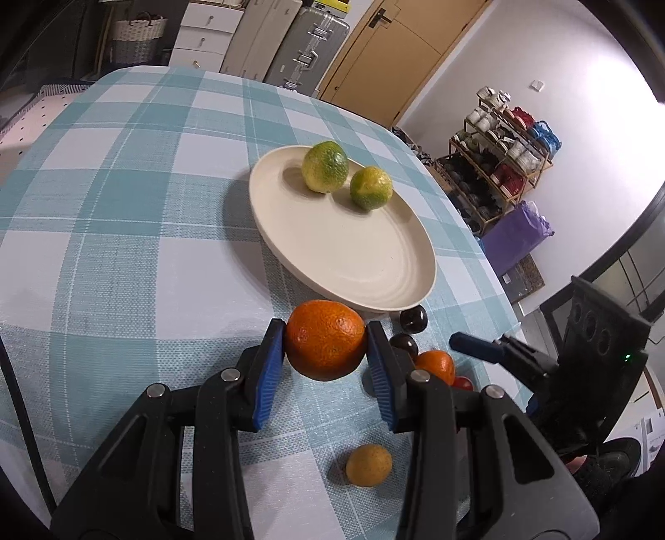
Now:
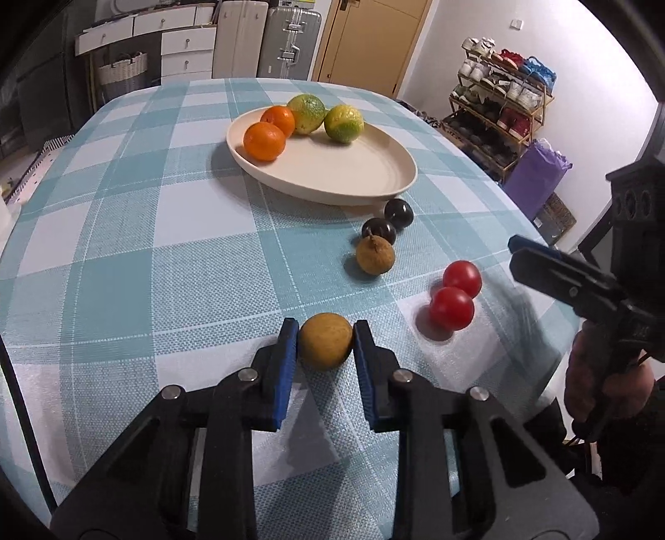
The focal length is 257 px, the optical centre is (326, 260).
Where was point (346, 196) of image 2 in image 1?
[378, 310]
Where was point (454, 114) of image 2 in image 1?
[449, 156]
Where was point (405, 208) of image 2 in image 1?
[422, 315]
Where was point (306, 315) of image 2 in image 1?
[327, 433]
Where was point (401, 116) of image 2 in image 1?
[414, 169]
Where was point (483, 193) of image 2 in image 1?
[478, 276]
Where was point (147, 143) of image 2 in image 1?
[145, 155]
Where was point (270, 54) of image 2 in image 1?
[287, 53]
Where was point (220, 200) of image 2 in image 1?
[235, 278]
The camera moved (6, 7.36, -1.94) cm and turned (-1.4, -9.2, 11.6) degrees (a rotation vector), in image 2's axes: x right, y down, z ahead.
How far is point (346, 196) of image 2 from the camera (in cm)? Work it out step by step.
Match in image 1: (378, 310)
Lens distortion: small
Corrected for the turn = (378, 310) rotated by (1.4, 9.2, -11.6) degrees = (431, 290)
Parallax in y = 290 − 196 = 94 px
Pixels from centre = 290 − 260 = 30 px
Depth = (focal length × move down − pixels from centre × move ahead) ÷ parallax = (257 × 7.36 − 30 × (-1.94)) ÷ 94 = (1891.52 − (-58.2)) ÷ 94 = 1949.72 ÷ 94 = 20.7 cm
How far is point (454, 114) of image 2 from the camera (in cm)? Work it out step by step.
Match in image 1: (449, 156)
Lens distortion: too large to triangulate
Depth ≈ 172.8 cm
